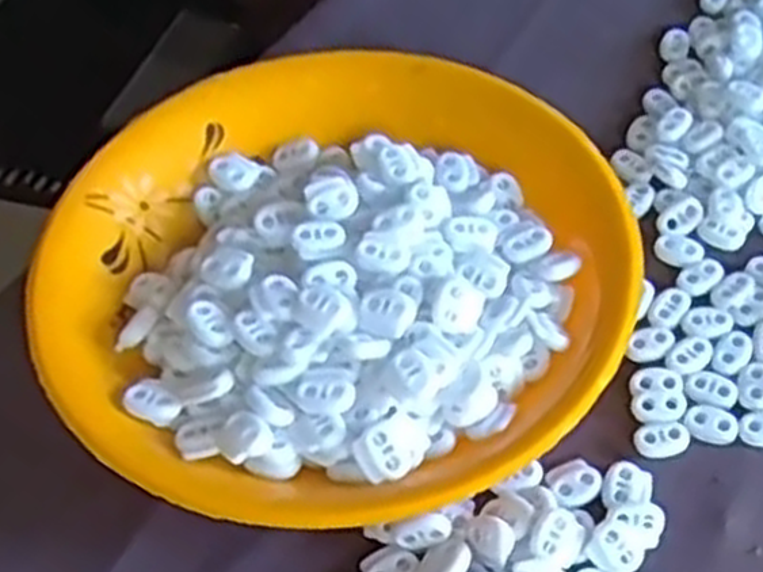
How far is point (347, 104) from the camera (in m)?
0.413
